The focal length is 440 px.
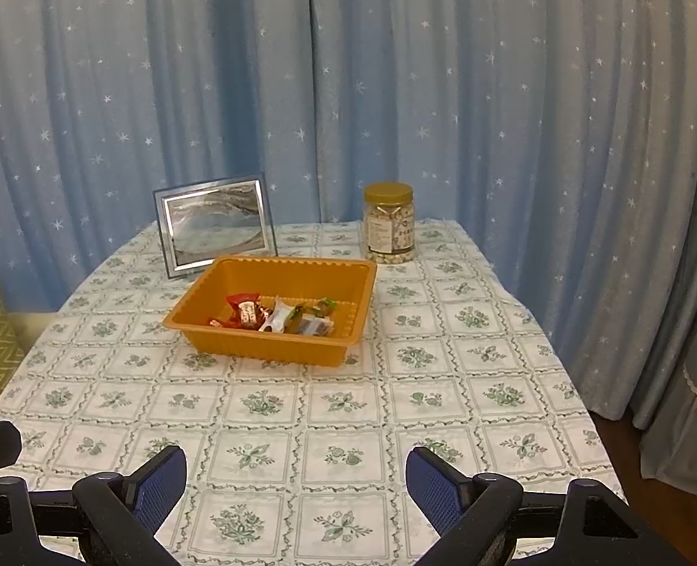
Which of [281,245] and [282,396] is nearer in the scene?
[282,396]

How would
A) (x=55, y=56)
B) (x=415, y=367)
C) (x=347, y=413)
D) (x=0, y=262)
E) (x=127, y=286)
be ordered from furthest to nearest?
(x=0, y=262) → (x=55, y=56) → (x=127, y=286) → (x=415, y=367) → (x=347, y=413)

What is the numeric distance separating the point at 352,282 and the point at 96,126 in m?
0.79

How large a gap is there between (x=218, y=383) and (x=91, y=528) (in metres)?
0.51

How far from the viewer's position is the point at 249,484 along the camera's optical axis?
1.344ft

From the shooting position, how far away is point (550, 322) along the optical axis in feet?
3.89

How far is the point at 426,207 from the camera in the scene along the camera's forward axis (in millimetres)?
1083

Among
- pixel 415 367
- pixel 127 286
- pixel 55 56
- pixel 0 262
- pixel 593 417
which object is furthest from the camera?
pixel 593 417

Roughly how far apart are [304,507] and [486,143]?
980mm

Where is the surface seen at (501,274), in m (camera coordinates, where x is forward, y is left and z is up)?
(1.239, -0.442, 0.032)

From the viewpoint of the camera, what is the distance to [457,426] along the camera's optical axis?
0.48 meters

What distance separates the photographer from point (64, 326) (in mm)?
674

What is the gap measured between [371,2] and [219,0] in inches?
13.61

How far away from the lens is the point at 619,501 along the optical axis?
0.07 metres

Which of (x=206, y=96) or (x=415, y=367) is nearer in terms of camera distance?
(x=415, y=367)

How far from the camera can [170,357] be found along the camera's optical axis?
0.60m

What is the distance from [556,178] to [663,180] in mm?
416

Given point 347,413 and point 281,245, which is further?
point 281,245

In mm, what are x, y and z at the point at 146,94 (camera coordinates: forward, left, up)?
(930, 463, 472)

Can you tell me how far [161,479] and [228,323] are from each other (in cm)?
56.9

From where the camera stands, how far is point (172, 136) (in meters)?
1.00

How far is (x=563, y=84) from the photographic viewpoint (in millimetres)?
928

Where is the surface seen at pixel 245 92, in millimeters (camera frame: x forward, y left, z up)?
(995, 234, 469)
